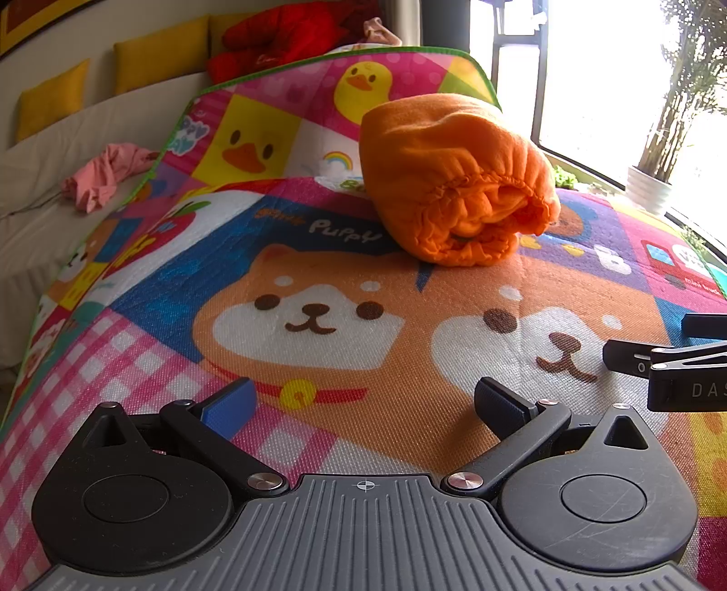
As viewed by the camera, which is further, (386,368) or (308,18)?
(308,18)

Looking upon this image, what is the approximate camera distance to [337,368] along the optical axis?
16.6 cm

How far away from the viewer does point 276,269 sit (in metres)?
0.235

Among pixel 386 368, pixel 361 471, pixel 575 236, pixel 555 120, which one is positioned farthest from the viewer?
pixel 555 120

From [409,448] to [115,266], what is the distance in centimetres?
30.4

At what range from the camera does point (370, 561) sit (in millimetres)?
41

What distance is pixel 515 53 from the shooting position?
220.9cm

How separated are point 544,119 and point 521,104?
293mm

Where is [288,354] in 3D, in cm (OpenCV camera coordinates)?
(-3.9, 2.8, 17.3)

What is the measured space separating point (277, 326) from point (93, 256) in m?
0.506

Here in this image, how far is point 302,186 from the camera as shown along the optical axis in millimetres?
340

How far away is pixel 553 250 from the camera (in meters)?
0.261

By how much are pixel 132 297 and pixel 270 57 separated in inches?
34.98

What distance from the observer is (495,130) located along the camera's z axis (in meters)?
0.188

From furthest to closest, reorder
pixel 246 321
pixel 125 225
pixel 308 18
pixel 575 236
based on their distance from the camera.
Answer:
pixel 308 18, pixel 125 225, pixel 575 236, pixel 246 321

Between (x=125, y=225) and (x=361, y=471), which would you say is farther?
(x=125, y=225)

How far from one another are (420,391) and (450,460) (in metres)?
0.038

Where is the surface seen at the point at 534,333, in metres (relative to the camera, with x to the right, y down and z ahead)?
(0.101, 0.019, 0.184)

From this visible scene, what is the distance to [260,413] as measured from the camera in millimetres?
144

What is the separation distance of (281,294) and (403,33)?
0.929m

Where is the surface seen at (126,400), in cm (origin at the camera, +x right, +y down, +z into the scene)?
(-11.8, 5.0, 13.4)

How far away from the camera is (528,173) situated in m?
0.193

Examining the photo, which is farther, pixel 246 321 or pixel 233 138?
pixel 233 138
